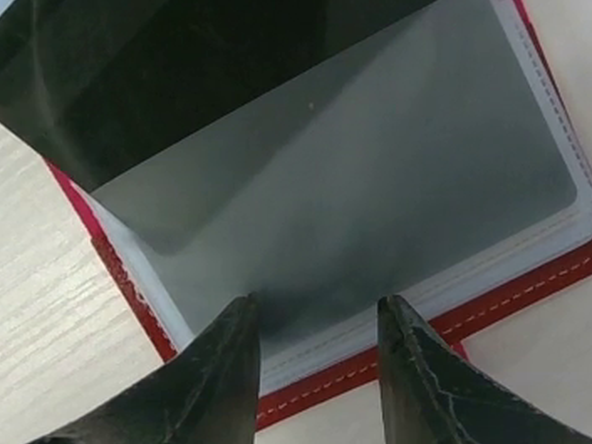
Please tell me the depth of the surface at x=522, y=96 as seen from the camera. 14.3 centimeters
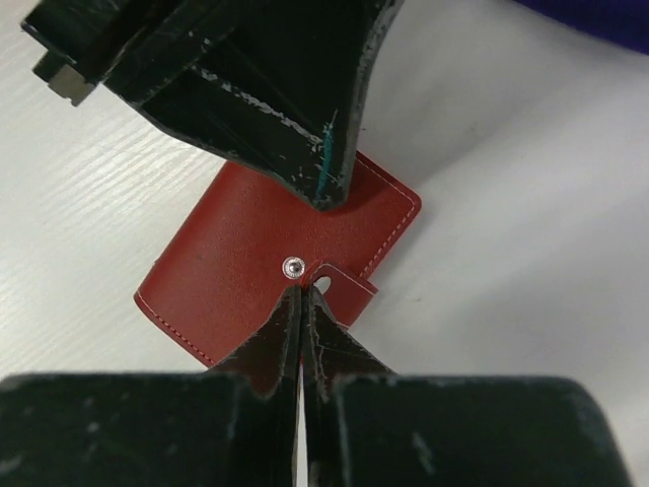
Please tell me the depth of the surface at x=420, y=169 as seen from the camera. 18.8 centimeters
